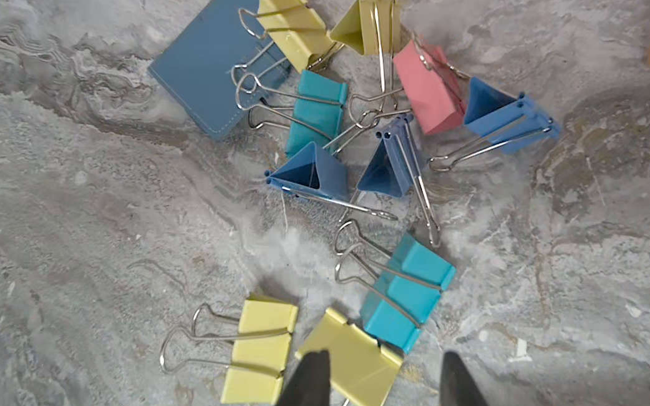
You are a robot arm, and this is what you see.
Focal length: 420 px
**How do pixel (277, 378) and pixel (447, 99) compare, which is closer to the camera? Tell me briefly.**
The nearer one is pixel (447, 99).

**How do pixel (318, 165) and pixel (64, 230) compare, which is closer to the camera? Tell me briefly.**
The nearer one is pixel (318, 165).

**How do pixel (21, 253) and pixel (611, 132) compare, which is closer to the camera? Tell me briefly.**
The nearer one is pixel (611, 132).

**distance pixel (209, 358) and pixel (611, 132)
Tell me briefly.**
Somewhere around 0.275 m.

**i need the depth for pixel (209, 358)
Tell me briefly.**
Maybe 0.294 m.

